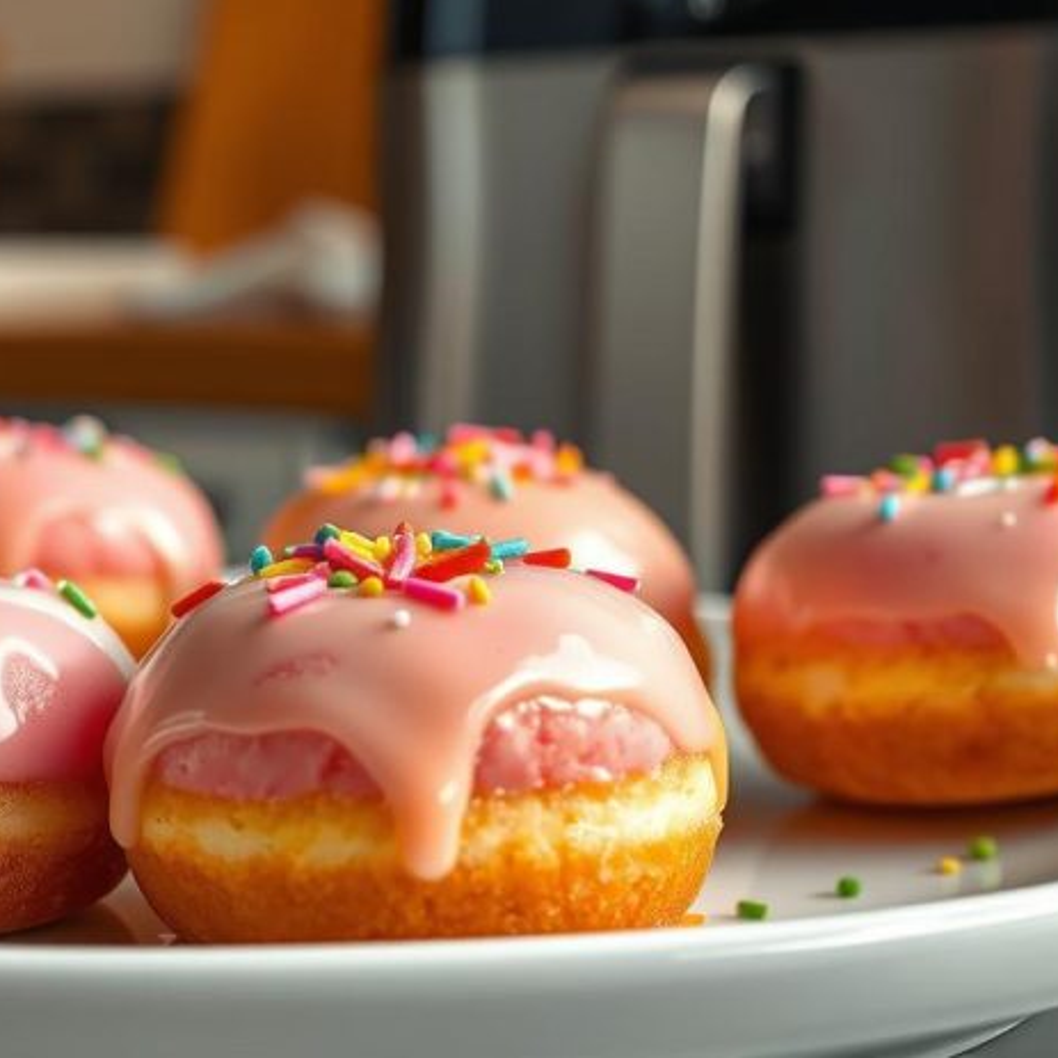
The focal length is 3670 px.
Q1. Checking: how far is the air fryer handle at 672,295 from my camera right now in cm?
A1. Approx. 89.4 cm.

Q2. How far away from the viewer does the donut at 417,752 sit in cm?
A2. Approx. 47.9 cm.

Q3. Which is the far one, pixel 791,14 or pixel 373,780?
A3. Pixel 791,14.

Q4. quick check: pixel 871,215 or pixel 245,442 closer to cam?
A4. Pixel 871,215.

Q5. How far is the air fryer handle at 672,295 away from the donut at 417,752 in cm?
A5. Approx. 43.2 cm.

